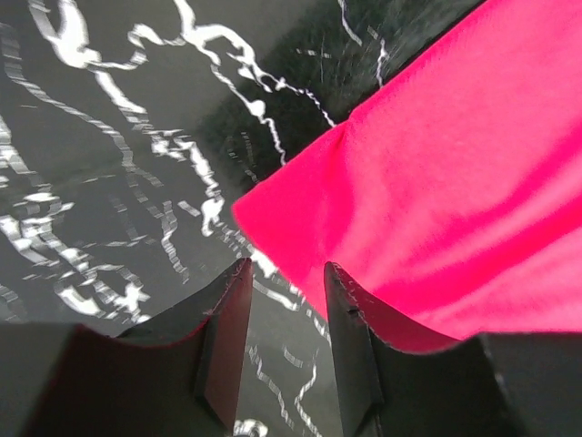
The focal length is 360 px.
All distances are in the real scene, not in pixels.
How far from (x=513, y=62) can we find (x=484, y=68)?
0.010 m

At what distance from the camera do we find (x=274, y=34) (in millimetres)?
148

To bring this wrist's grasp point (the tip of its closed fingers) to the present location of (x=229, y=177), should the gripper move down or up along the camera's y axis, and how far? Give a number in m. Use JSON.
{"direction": "up", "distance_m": 0.041}

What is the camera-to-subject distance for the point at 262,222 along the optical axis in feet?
0.553

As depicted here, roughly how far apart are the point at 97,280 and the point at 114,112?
0.339ft

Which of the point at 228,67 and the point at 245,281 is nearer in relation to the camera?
the point at 245,281

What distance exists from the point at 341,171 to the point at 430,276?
6.9 cm

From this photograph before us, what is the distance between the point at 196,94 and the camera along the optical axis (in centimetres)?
16.3

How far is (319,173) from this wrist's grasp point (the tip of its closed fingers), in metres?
0.044

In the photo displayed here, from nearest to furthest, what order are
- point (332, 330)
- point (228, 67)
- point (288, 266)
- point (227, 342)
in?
point (227, 342)
point (332, 330)
point (228, 67)
point (288, 266)

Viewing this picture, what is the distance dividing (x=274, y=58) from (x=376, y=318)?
0.118m

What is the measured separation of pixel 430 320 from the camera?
181 mm

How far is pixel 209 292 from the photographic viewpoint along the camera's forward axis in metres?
0.103

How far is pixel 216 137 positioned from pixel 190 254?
0.068m

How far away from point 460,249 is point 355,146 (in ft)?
0.229

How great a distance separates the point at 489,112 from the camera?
14.4cm

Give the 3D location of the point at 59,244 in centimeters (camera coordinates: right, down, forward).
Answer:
(-13.8, 1.3, 20.8)

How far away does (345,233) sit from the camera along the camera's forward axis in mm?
170

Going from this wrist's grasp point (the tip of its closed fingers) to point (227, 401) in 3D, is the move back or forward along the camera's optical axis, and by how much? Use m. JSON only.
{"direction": "back", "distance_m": 0.054}

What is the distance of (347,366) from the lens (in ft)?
0.302

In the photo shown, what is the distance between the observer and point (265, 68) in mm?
154

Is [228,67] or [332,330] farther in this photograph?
[228,67]

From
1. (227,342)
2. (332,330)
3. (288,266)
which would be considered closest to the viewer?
(227,342)

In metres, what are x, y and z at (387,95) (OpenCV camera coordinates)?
(0.040, -0.053, 0.147)

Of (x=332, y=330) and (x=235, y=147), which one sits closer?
(x=332, y=330)

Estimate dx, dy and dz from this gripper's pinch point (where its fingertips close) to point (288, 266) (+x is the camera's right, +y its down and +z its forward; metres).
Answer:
(0.000, 0.003, 0.028)

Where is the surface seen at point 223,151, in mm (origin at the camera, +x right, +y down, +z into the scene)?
(-33, -34, 171)
